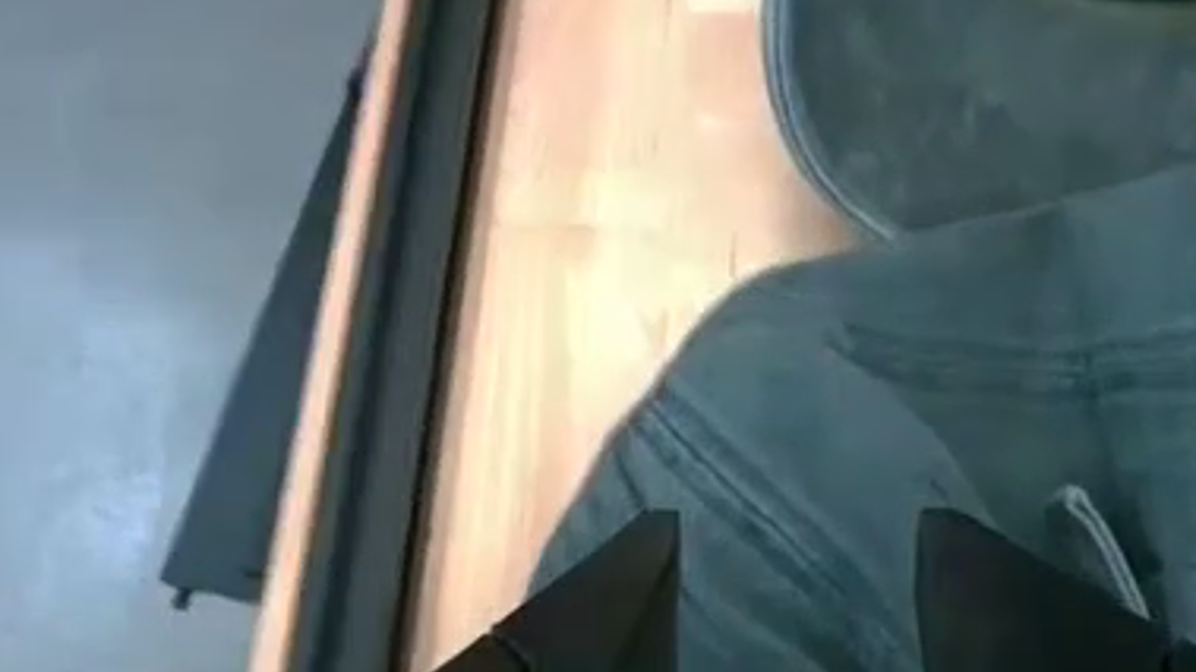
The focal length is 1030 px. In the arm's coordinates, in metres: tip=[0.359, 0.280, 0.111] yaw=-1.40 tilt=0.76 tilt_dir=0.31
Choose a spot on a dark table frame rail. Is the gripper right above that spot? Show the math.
Dark table frame rail: pixel (405, 269)
Where the gripper would land: (835, 663)
Error right in the picture ≈ -0.098 m
Error up in the picture ≈ 0.094 m
Picture right, in the arm's axes = (cos(yaw), sin(yaw)) = (cos(-1.40), sin(-1.40)) = (0.170, -0.985)
Picture up, in the arm's axes = (-sin(yaw), cos(yaw)) = (0.985, 0.170)
Move = error right × picture right + error up × picture up = -0.098 × (0.170, -0.985) + 0.094 × (0.985, 0.170) = (0.076, 0.113) m
New position = tip + move = (0.359, 0.280) + (0.076, 0.113) = (0.435, 0.393) m
Length of the move = √(0.076² + 0.113²) = 0.136 m
Lined up (within 0.02 m)? 0.136 ≥ 0.02, so no
